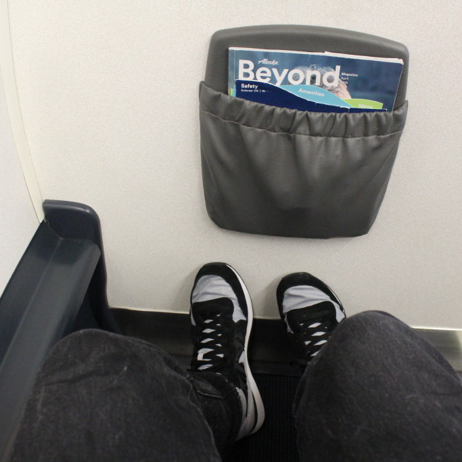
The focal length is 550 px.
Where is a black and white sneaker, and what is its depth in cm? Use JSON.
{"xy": [226, 335], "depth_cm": 85.5}
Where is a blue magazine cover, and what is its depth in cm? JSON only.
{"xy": [314, 80], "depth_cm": 60.3}
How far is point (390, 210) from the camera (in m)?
0.746
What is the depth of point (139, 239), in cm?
81.6
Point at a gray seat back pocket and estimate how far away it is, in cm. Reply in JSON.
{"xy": [293, 166], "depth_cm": 66.0}
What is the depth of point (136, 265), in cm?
85.7
